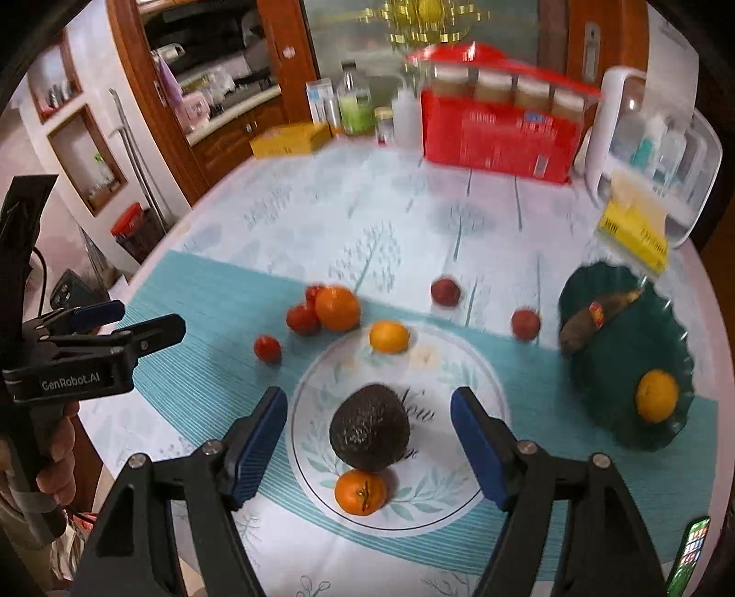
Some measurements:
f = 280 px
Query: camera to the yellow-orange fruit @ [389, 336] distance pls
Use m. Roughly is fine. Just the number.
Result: 0.25
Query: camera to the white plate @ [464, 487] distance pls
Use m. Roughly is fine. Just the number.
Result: 0.19
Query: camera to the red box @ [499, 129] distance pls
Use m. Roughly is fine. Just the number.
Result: 0.34
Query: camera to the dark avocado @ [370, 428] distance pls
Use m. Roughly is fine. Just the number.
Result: 0.18
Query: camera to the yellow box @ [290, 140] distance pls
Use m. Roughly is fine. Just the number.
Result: 0.52
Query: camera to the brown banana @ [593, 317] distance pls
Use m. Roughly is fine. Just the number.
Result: 0.21
